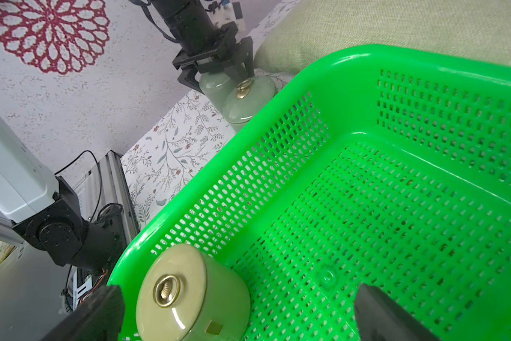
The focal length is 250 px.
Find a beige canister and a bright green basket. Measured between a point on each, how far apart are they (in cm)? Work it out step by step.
Beige canister: pixel (193, 304), depth ≈ 20.4 cm
Bright green basket: pixel (412, 176), depth ≈ 26.4 cm
Difference across the image ≈ 23.9 cm
Depth difference = 26.4 - 20.4 = 6.0 cm
Distance = √(difference across the image² + depth difference²) = √(23.9² + 6.0²) = 24.6 cm
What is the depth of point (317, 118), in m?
0.31
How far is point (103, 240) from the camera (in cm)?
39.8
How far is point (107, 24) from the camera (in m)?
0.56
